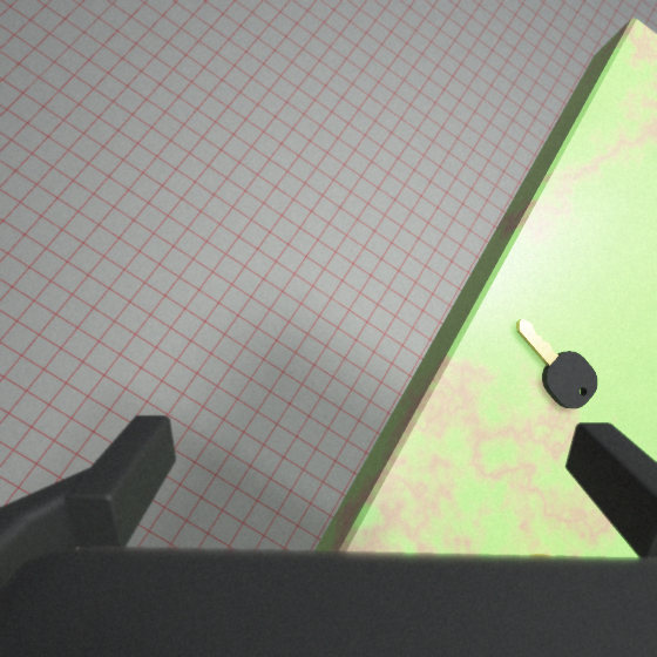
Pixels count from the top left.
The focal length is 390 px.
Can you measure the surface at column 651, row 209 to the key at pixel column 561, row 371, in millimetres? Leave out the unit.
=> 106
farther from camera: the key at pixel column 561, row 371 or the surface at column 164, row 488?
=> surface at column 164, row 488
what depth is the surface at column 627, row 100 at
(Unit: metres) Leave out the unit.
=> 0.209
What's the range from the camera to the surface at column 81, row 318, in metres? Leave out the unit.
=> 0.767
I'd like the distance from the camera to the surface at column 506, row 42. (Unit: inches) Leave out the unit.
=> 41.2
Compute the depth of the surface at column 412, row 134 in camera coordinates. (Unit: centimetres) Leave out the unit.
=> 95.6
